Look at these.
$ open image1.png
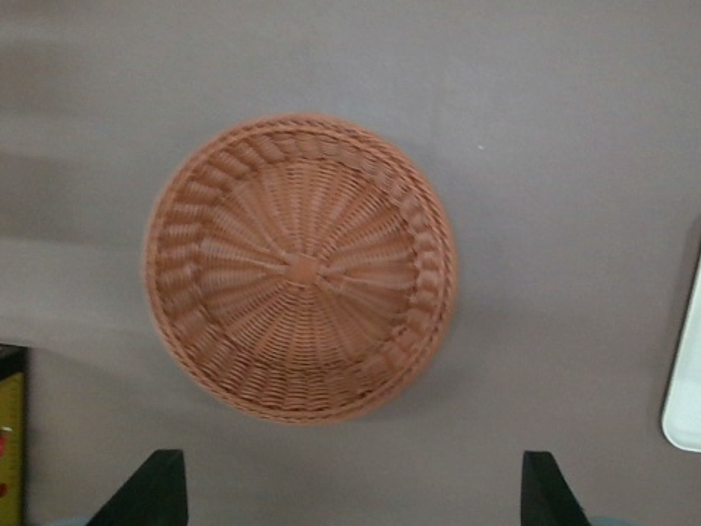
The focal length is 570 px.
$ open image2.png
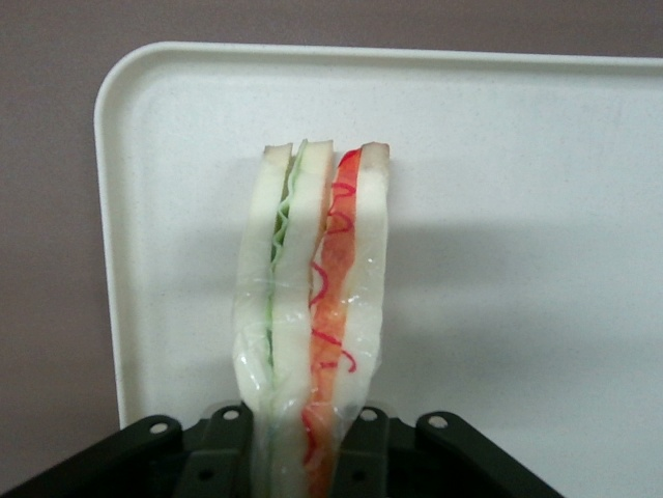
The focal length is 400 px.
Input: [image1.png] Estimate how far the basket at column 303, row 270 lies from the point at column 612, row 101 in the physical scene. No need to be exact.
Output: Around 35 cm.
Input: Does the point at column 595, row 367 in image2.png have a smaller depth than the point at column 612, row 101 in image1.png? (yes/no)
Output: Yes.
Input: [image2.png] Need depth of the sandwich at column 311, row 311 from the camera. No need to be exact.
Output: Around 12 cm.
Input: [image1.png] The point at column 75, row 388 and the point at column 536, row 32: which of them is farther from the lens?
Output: The point at column 75, row 388.
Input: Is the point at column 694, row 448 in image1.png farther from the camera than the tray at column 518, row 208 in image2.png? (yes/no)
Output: Yes.
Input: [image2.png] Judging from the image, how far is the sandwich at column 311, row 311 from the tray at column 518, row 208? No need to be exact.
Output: Around 12 cm.
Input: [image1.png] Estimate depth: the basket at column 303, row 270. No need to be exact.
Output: Around 58 cm.
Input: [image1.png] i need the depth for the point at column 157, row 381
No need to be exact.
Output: Around 62 cm.
